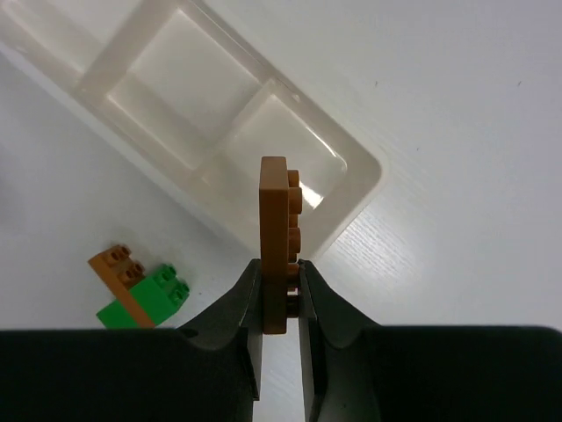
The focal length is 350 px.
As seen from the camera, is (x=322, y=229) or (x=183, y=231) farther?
(x=183, y=231)

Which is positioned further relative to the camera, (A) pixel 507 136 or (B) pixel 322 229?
(A) pixel 507 136

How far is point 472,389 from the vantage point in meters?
0.03

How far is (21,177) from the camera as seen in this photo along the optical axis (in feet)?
0.82

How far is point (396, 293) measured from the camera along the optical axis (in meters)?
0.27

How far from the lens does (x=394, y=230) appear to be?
0.26 meters

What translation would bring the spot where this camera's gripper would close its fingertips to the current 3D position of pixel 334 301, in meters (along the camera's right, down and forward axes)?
(0.016, 0.002, -0.054)

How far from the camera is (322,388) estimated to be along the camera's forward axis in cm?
5.5

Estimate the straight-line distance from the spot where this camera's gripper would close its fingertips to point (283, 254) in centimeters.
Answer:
3.0

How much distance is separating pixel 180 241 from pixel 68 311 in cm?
10.4

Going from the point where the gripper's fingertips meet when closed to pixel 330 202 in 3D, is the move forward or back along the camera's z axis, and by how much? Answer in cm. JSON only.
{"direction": "forward", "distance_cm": 9.7}

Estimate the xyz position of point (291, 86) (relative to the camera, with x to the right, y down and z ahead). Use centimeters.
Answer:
(0.3, -9.2, 24.6)

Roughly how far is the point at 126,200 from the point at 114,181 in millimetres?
16

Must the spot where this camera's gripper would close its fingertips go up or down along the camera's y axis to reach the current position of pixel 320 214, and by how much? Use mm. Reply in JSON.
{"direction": "up", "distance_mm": 22}

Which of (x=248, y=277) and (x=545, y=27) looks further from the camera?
(x=545, y=27)

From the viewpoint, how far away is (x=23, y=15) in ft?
0.77

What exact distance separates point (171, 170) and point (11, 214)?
0.12m

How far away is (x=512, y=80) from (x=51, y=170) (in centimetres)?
34.3

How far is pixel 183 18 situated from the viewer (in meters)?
0.23

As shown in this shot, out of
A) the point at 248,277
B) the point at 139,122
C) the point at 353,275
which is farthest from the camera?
the point at 353,275

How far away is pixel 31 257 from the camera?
257mm

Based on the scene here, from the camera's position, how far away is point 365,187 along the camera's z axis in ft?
0.68

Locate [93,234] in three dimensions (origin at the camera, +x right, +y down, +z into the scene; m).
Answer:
(-0.145, 0.014, 0.256)

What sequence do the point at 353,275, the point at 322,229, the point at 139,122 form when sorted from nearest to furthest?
the point at 322,229 → the point at 139,122 → the point at 353,275

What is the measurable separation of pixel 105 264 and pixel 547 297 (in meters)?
0.33

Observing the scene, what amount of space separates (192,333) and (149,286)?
0.18m

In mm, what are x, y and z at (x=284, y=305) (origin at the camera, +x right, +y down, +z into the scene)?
(-1, 33, 128)
